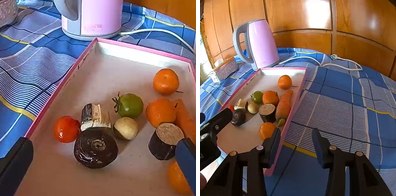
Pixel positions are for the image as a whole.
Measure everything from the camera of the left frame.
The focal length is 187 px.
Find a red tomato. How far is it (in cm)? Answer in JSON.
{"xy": [67, 128], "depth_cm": 18.6}
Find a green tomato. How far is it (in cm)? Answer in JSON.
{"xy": [130, 105], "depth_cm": 21.7}
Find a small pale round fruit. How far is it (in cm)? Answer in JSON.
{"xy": [126, 128], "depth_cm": 19.7}
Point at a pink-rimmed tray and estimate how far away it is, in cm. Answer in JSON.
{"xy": [57, 99], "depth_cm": 22.3}
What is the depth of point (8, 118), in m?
0.21
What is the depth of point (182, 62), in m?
0.32
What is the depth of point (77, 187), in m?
0.16
